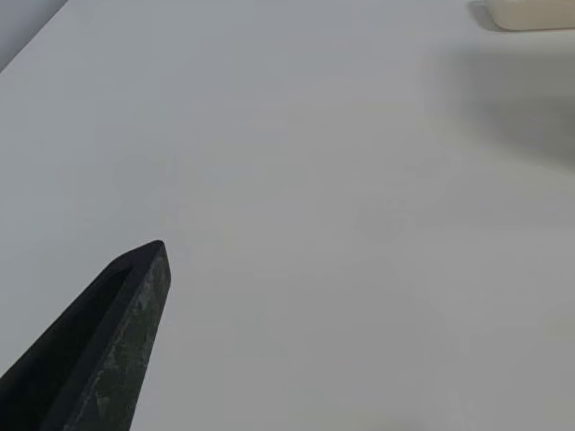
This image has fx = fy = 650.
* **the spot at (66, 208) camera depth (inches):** 13
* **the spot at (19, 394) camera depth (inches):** 3
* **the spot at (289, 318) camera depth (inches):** 10
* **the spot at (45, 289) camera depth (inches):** 11
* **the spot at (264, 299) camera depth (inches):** 10
